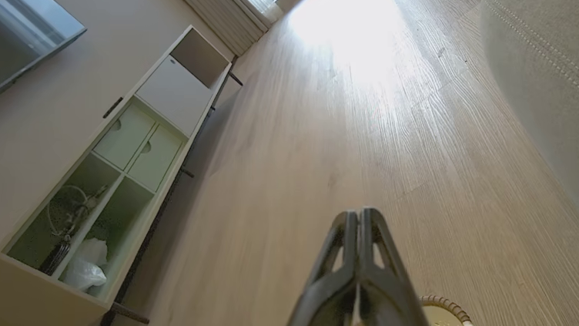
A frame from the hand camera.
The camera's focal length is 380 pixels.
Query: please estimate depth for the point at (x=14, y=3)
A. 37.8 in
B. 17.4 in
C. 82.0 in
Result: C
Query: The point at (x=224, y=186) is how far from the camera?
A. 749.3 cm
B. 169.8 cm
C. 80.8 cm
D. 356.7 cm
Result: B
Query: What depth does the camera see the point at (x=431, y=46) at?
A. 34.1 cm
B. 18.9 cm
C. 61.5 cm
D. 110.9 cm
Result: D
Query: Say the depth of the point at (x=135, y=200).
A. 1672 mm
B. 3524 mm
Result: A
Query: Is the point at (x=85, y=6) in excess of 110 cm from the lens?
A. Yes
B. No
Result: A
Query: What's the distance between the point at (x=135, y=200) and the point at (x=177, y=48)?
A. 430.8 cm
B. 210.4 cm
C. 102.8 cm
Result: C
